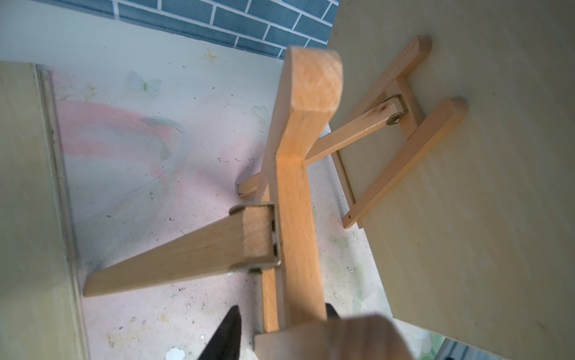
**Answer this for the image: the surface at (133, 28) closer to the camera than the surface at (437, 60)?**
No.

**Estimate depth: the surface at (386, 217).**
0.29 metres.

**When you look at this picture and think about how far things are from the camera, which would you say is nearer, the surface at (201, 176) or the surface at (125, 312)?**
The surface at (125, 312).

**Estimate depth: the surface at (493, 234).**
0.17 metres.

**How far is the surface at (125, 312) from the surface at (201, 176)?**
0.17 metres.

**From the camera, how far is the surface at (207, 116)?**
0.34 metres.

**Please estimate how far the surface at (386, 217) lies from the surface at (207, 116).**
0.32 metres.

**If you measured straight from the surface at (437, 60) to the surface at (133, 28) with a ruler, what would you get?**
0.43 metres.

